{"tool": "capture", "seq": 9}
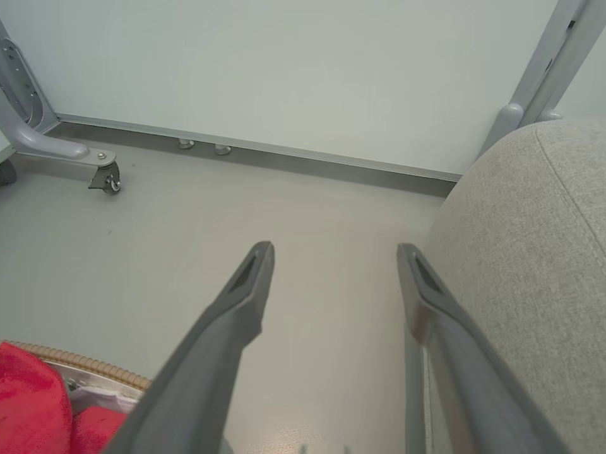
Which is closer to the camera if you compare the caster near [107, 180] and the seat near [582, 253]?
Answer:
seat
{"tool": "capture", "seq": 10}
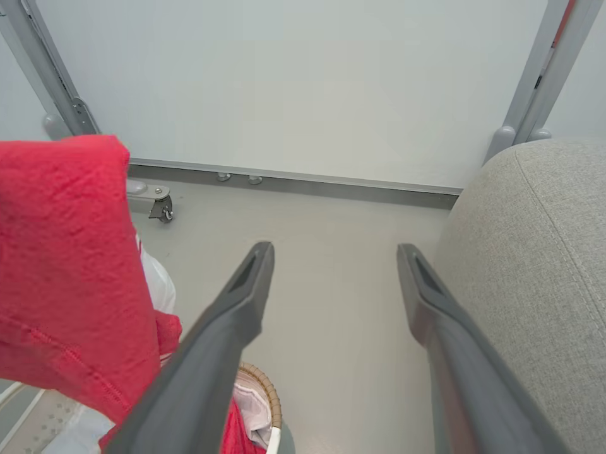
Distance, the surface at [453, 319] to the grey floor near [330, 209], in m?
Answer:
0.707
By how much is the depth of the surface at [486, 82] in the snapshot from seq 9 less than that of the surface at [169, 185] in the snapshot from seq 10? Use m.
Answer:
0.409
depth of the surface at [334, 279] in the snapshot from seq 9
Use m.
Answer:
0.531
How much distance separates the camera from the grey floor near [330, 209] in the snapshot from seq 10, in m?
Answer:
0.777
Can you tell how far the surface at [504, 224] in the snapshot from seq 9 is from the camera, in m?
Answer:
0.235
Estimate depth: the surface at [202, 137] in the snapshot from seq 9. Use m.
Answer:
0.683
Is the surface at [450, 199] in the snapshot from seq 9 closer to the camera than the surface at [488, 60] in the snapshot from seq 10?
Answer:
yes
